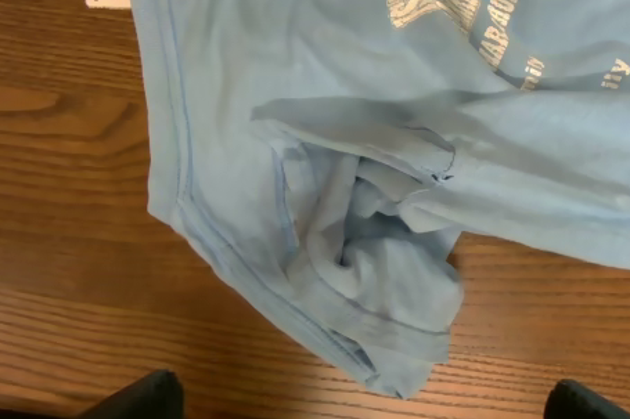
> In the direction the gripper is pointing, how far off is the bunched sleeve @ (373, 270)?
About 0.111 metres.
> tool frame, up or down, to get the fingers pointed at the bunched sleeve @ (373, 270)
Down.
